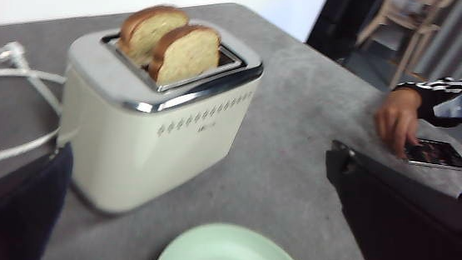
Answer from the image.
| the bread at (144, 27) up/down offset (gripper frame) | 3.1 centimeters down. |
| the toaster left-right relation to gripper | Left. |
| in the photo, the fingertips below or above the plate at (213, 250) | Above. |
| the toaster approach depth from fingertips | 23.9 centimeters. |
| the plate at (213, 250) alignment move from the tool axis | 1.4 centimeters to the right, 28.7 centimeters down. |
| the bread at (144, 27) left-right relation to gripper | Left. |
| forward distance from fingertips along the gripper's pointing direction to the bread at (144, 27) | 33.2 centimeters. |
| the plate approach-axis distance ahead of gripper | 24.5 centimeters. |
